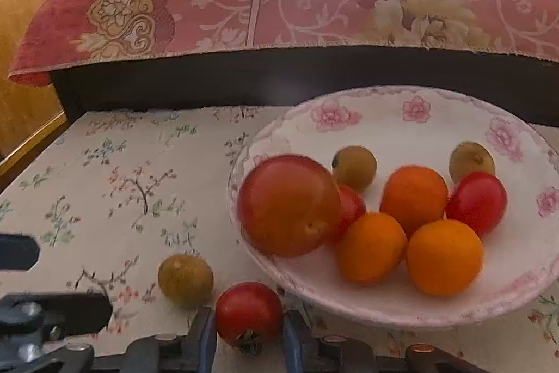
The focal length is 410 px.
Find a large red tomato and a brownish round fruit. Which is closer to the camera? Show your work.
Large red tomato: at (289, 203), depth ≈ 15.6 cm
Brownish round fruit: at (185, 280), depth ≈ 18.4 cm
Compare the depths: 15.6 < 18.4
Closer: large red tomato
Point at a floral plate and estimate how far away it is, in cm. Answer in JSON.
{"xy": [531, 282], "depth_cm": 12.9}
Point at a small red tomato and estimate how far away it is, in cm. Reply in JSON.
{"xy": [249, 315], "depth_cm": 13.6}
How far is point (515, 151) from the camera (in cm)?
19.6
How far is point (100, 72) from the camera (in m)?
0.358
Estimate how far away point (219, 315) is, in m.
0.139
